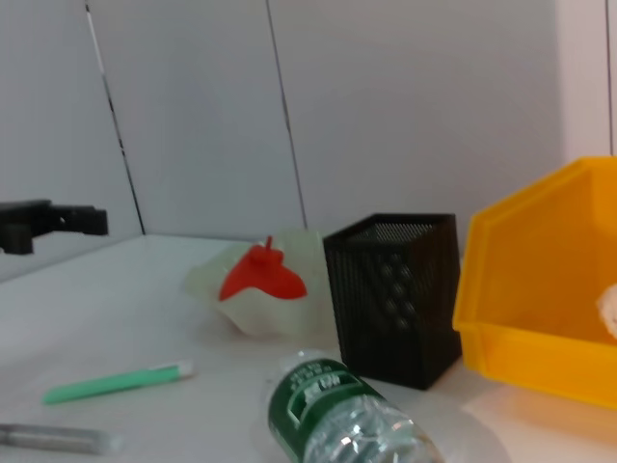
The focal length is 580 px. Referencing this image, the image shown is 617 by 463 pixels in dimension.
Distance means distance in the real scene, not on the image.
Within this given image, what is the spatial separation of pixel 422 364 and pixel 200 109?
2.039 feet

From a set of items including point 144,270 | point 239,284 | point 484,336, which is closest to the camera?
point 484,336

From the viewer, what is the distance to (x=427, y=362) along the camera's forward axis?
1.321ft

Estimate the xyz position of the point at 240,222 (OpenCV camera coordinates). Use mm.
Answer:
(-118, -17, 921)

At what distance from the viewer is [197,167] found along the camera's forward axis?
947 mm

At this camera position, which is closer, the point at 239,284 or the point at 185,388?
the point at 185,388

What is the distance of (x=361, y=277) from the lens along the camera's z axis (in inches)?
16.35

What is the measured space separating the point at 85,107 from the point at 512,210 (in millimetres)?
815

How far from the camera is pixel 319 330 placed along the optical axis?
21.27 inches

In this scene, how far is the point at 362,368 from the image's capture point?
1.443 ft

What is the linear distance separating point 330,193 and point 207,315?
0.245 m

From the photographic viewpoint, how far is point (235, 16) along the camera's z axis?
0.793m

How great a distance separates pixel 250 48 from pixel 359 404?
23.92 inches

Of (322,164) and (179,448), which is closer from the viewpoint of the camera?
(179,448)

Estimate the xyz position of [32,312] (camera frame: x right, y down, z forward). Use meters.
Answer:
(-0.361, 0.101, 0.752)

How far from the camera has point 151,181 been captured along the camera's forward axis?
103.5 centimetres

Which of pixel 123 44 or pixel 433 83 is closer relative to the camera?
pixel 433 83

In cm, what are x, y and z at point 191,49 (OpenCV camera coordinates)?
(-18.3, -27.1, 86.8)

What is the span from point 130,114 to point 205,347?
597 mm

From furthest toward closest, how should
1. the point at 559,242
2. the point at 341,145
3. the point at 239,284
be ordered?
1. the point at 341,145
2. the point at 239,284
3. the point at 559,242

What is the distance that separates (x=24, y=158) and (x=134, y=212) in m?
0.210

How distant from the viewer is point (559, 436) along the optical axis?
338 millimetres

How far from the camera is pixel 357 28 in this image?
26.47 inches
